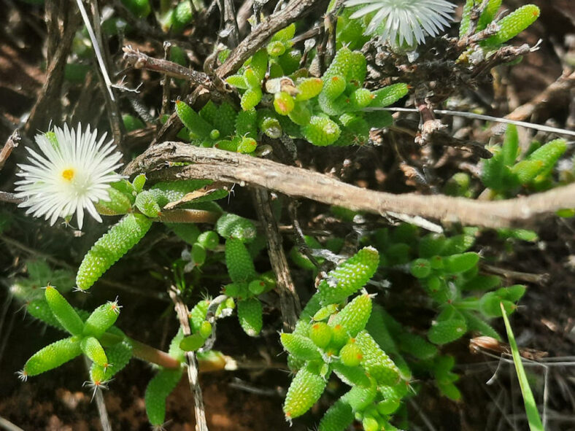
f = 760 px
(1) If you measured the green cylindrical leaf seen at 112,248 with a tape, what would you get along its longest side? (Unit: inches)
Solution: 0.6 in
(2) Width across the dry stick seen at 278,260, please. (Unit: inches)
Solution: 0.1 in
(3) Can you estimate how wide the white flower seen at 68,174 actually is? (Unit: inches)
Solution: 0.6 in
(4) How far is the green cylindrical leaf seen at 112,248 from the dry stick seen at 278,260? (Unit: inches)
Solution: 1.2 in
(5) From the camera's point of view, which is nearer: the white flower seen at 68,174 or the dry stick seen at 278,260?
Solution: The white flower
